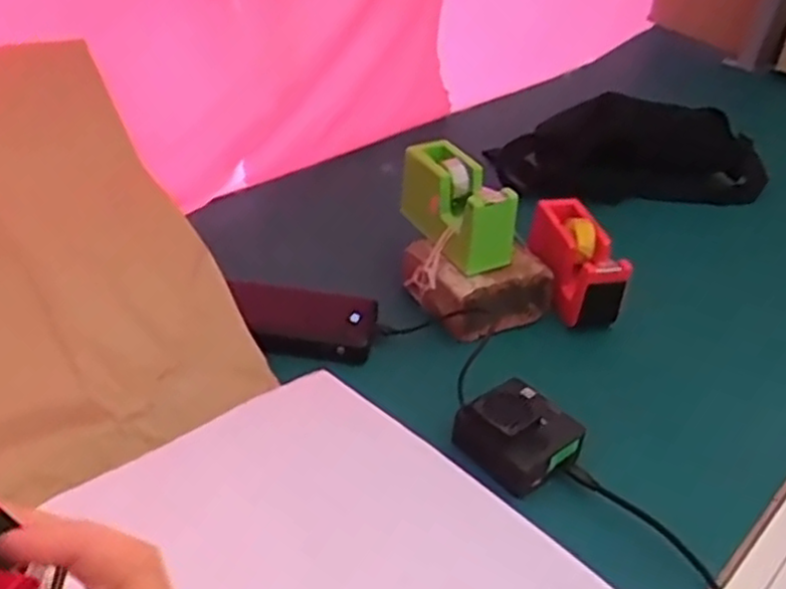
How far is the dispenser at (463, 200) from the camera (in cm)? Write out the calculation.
Endpoints: (405, 151), (512, 255)
Real size ≈ 14.6 cm
Apparent size = √((512 - 405)² + (255 - 151)²) = 149 px
Focal length ≈ 760 px
Distance from the camera = focal length · real size / apparent size = 760 · 14.6 / 149 = 74.5 cm
